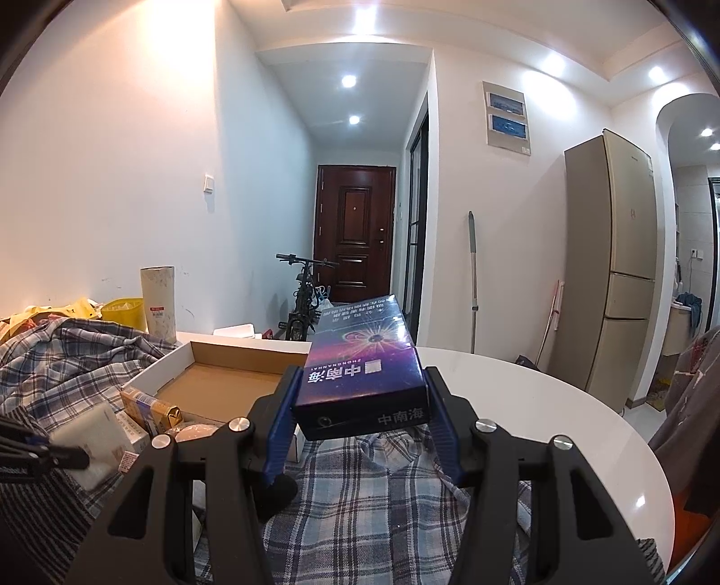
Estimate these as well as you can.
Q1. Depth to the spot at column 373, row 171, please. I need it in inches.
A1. 154.4 inches

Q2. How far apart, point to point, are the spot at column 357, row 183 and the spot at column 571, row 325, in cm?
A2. 352.5 centimeters

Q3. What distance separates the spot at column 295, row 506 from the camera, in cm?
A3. 16.8 centimeters

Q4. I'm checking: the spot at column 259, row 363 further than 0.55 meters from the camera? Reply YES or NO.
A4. NO

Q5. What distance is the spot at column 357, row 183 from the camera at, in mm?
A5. 3968 millimeters

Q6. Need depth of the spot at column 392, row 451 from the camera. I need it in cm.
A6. 24.6 centimeters

